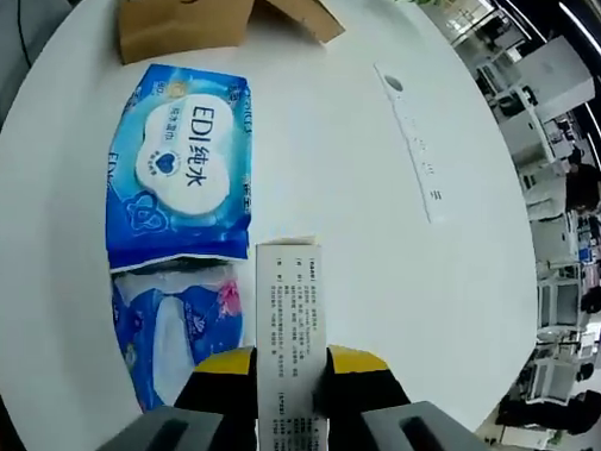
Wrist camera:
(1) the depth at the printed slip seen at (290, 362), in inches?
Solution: 3 in
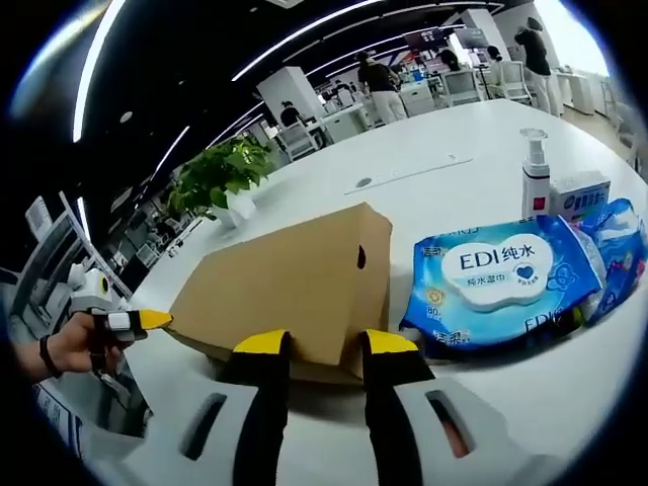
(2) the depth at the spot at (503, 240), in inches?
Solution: 6 in
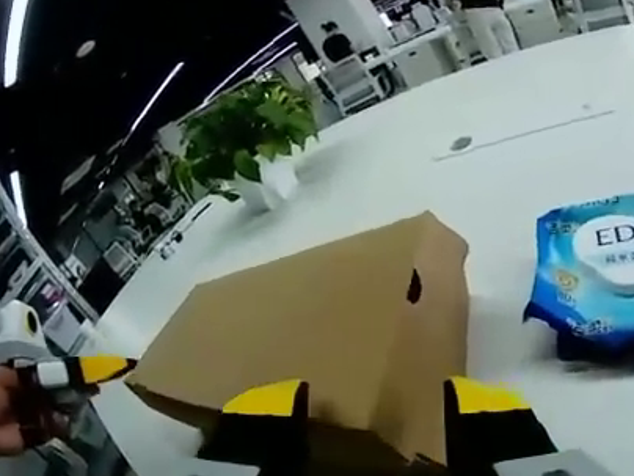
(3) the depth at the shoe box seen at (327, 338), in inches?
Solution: 6 in
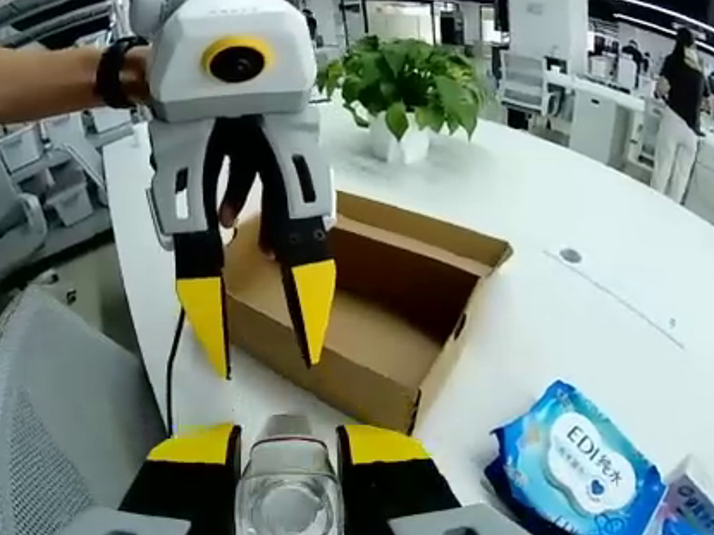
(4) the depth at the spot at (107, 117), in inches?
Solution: 69 in
